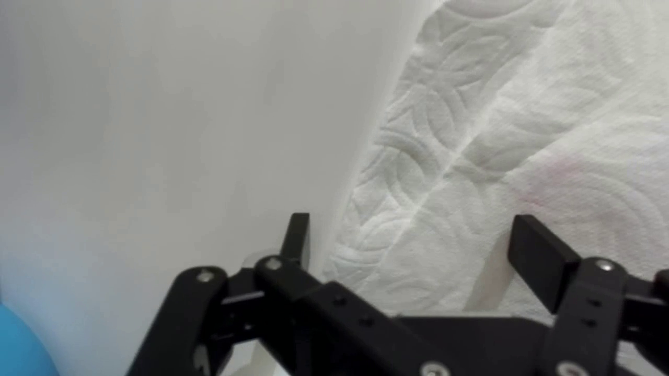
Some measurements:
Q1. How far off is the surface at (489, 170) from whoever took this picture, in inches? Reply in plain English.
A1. Depth: 6.3 inches.

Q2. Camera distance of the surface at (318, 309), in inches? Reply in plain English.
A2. It's 3.5 inches away.

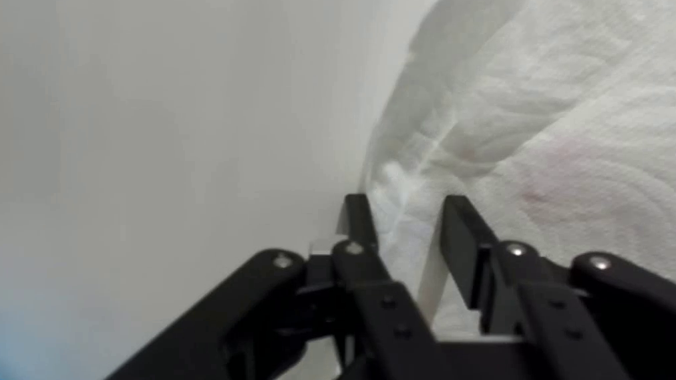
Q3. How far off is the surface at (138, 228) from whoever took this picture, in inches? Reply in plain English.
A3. Depth: 6.8 inches.

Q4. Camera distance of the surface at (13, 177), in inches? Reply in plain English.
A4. It's 6.4 inches away.

